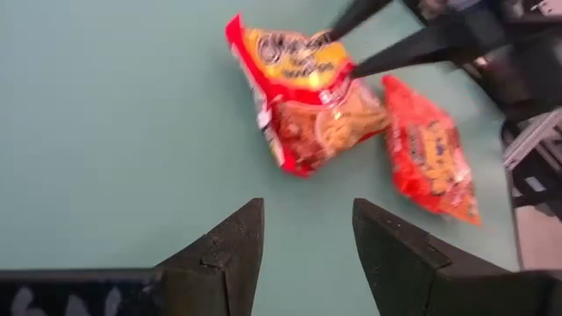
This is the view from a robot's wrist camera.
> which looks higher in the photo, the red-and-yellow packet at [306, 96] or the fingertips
the red-and-yellow packet at [306, 96]
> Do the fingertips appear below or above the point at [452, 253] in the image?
above
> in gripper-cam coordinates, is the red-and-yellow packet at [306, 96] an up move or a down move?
up
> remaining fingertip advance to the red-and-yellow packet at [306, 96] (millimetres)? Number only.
95
